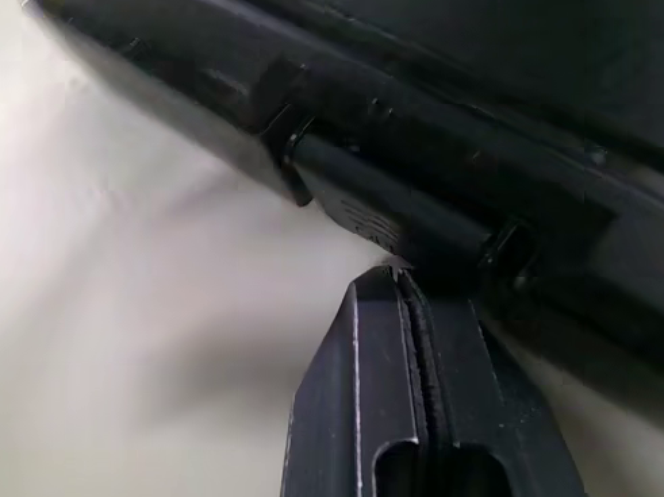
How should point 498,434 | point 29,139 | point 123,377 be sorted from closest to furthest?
point 498,434
point 123,377
point 29,139

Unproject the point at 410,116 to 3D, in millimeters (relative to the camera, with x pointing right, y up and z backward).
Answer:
(10, 17, -69)

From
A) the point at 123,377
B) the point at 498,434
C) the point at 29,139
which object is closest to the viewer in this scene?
the point at 498,434

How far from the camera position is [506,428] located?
0.192 feet

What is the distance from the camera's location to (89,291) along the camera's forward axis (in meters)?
0.114

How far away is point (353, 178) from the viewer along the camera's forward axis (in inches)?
2.80

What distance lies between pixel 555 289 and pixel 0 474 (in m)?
0.108

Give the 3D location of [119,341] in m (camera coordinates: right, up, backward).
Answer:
(-0.043, -0.019, -0.108)

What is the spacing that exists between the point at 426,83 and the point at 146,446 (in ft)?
0.263

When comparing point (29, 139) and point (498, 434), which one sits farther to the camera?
point (29, 139)

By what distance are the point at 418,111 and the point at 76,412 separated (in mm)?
87

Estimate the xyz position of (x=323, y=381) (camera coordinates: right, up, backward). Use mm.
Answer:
(-1, -16, -64)

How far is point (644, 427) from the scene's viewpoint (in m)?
0.079

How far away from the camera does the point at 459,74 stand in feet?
0.228

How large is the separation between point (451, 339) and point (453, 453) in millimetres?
15

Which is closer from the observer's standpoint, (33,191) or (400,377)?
(400,377)

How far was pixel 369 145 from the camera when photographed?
7.1 cm

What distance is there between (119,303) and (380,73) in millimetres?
74

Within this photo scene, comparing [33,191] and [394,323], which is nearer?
[394,323]

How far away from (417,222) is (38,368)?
8.8 centimetres

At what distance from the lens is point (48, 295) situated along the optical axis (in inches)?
4.59

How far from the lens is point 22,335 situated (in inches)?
4.49

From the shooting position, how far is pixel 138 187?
121 mm
